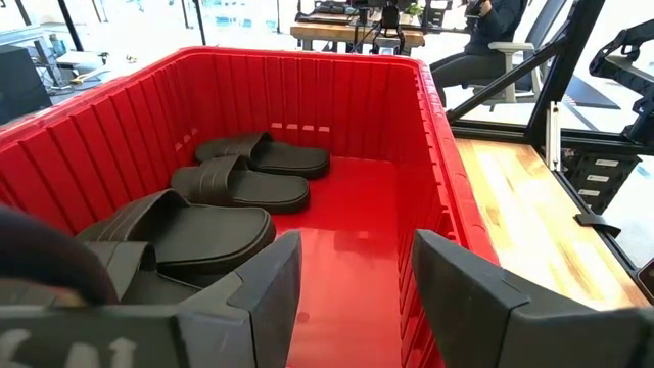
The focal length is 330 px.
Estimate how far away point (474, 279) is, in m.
0.07
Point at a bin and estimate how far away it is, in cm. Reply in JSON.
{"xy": [94, 153], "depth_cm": 39.9}
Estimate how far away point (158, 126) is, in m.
0.51
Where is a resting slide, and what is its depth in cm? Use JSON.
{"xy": [205, 238], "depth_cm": 34.4}
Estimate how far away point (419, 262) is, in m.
0.10
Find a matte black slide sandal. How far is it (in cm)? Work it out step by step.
Position in the image: (276, 157)
Edge pixels: (206, 143), (329, 163)
Size in the image = √((329 - 206)² + (163 - 143)²) = 125 px
Real size ≈ 23.7 cm
Distance = focal length · real size / size in the image = 330 · 23.7 / 125 = 62.6 cm
